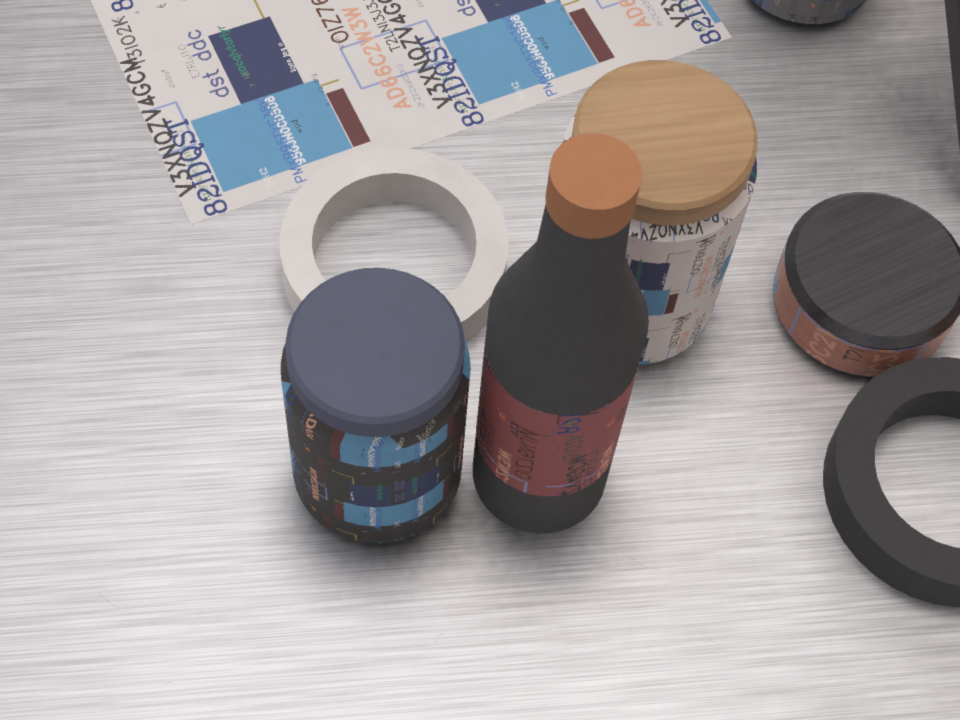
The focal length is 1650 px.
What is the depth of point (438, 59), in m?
0.843
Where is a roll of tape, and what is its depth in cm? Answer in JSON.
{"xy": [405, 185], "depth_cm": 78.7}
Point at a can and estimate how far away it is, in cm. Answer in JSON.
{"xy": [868, 283], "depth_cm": 74.9}
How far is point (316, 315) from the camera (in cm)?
63.2
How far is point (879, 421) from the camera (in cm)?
72.8
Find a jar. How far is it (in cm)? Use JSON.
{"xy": [376, 403], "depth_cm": 61.5}
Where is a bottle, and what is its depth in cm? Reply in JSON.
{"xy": [563, 346], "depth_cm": 58.7}
